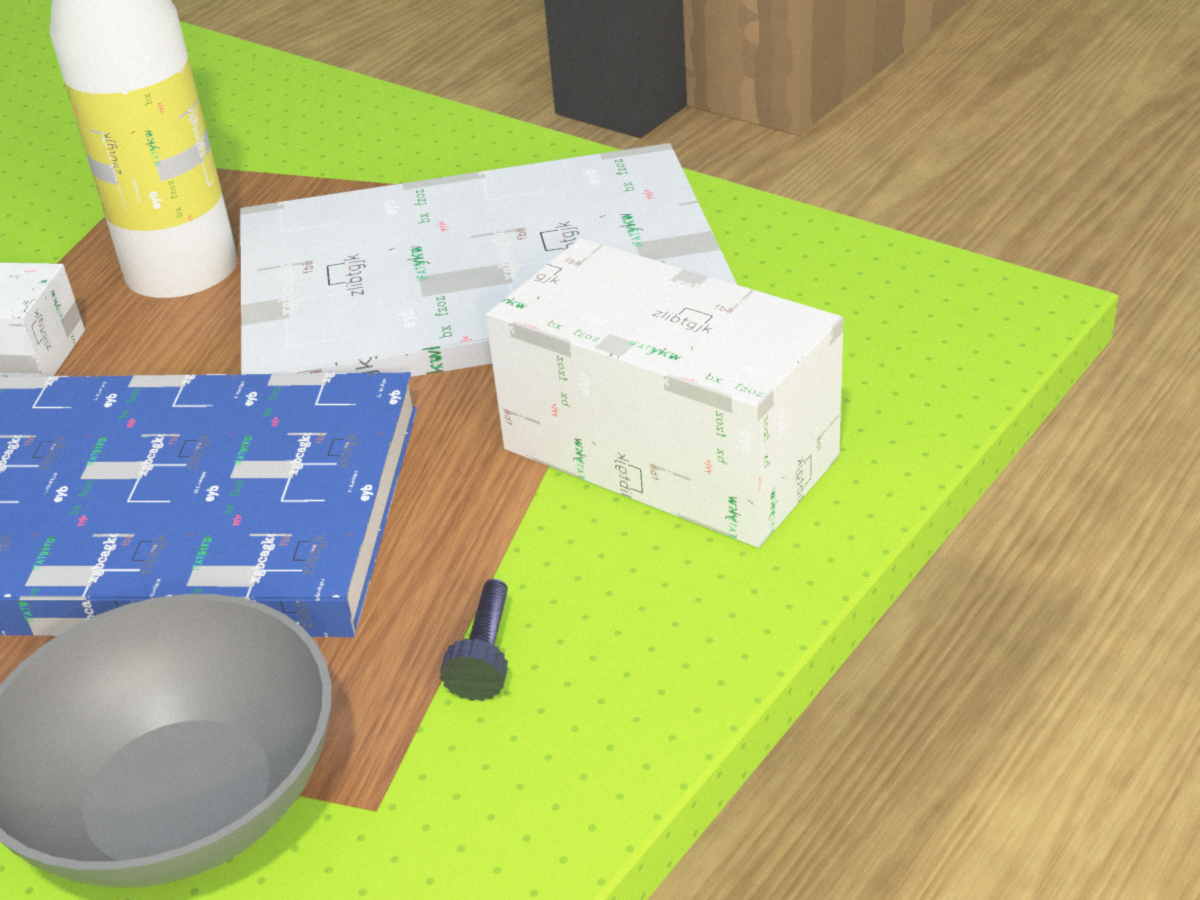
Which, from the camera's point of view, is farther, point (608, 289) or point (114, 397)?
point (114, 397)

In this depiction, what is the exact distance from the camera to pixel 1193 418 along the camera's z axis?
72.89 inches

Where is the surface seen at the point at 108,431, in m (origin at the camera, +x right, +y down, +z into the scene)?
(-0.216, -0.008, 0.698)

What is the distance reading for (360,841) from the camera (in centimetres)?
54.0

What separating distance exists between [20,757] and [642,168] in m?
0.466

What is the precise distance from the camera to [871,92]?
255.8 centimetres

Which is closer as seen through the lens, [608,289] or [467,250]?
[608,289]

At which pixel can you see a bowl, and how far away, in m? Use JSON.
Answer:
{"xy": [159, 739], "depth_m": 0.576}

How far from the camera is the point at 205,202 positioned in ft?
2.636

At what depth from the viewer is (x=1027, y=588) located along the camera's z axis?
1652 millimetres

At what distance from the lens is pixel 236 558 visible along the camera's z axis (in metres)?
0.626

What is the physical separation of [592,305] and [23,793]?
286 millimetres

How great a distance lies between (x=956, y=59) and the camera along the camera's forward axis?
2.629 meters

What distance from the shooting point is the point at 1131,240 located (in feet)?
7.086

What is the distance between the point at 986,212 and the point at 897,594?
1.696m

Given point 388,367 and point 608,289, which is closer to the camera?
point 608,289

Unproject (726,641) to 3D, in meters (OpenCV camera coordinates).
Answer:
(0.048, 0.073, 0.601)

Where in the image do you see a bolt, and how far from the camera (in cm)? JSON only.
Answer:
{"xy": [477, 655], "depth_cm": 57.3}

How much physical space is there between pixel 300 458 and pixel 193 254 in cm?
19.0
